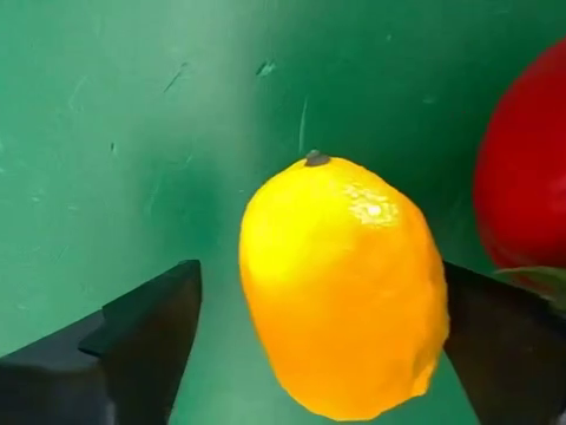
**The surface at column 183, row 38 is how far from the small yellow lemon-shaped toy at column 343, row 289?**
roughly 7.7 cm

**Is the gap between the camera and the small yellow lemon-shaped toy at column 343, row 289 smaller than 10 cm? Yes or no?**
yes

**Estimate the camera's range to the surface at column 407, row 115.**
roughly 10.8 cm

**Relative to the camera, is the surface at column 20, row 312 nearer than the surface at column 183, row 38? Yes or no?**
no

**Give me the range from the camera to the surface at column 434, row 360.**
roughly 8.5 cm

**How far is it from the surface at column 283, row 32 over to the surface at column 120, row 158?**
roughly 5.8 cm

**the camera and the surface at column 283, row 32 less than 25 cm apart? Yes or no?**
yes

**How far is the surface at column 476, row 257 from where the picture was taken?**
roughly 12.3 cm

